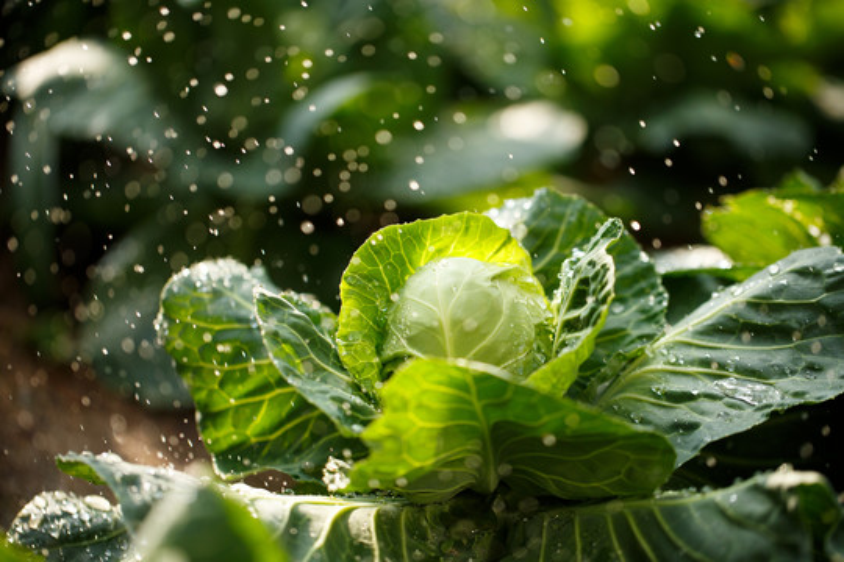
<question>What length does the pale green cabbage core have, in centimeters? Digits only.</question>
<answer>11.9</answer>
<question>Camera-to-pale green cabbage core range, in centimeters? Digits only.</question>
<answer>92.4</answer>
